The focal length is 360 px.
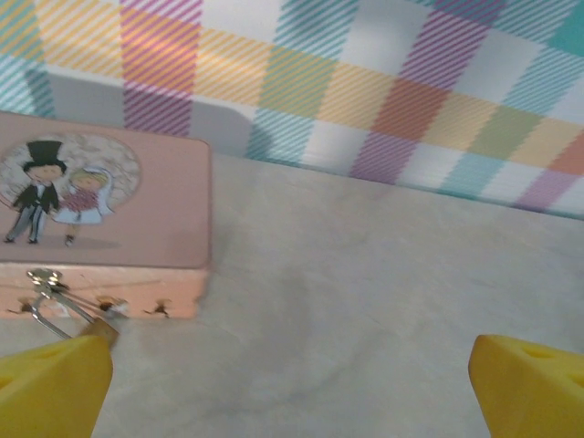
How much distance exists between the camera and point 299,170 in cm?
55.8

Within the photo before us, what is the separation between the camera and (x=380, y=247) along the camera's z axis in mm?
492

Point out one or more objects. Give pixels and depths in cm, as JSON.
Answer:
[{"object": "pink tin", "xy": [138, 205], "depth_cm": 31.5}, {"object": "small brass padlock", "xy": [103, 327], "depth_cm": 30.0}]

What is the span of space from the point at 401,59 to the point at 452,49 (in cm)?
6.7

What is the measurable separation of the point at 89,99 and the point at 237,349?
1.239ft

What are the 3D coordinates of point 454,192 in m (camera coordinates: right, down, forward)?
(0.309, -0.050, 0.656)

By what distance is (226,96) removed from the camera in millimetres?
484

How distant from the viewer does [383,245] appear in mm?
497

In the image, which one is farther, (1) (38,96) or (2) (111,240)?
(1) (38,96)

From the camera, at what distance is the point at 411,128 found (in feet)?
1.79

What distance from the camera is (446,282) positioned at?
48.1cm

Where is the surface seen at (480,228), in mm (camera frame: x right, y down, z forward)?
(321, 14, 591)

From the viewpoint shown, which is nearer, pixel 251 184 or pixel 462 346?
pixel 462 346

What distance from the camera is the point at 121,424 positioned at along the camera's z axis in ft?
0.90

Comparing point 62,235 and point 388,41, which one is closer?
point 62,235

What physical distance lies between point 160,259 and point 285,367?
15.9 centimetres

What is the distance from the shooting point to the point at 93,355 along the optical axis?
0.09 m

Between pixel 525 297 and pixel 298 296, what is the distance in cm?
34.4
